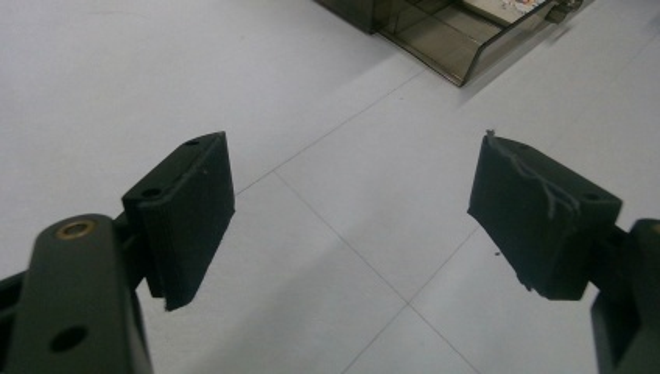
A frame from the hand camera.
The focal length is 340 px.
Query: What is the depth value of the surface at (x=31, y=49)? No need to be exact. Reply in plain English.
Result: I'd say 9 inches.
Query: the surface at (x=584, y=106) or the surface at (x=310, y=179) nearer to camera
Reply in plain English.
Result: The surface at (x=310, y=179), by the look of it.
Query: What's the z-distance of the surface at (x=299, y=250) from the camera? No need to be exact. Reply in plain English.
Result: The depth is 6 inches.
